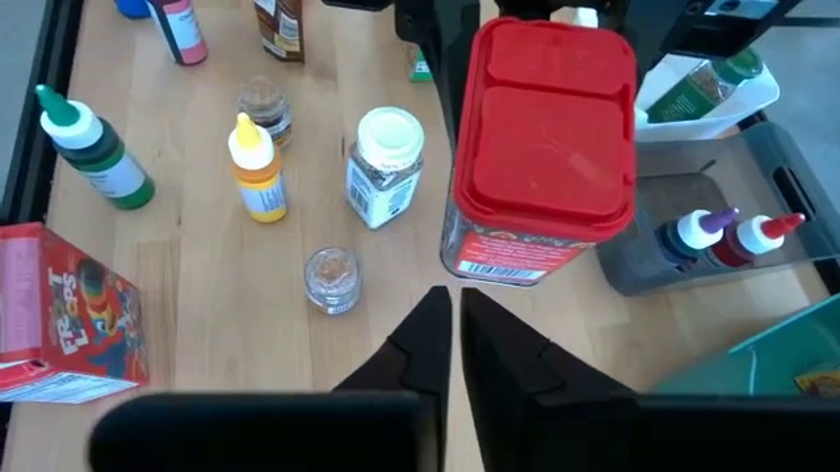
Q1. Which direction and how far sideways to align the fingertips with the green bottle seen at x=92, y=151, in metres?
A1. left 0.223 m

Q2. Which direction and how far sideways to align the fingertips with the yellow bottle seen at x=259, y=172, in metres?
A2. left 0.118 m

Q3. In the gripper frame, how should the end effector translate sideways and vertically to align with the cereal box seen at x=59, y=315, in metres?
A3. left 0.187 m, down 0.056 m

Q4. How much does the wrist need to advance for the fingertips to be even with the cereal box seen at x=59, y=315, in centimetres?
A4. about 8.5 cm

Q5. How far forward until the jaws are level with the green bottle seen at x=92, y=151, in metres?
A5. about 0.180 m

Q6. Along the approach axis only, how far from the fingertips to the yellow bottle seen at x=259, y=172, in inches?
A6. about 7.4 in

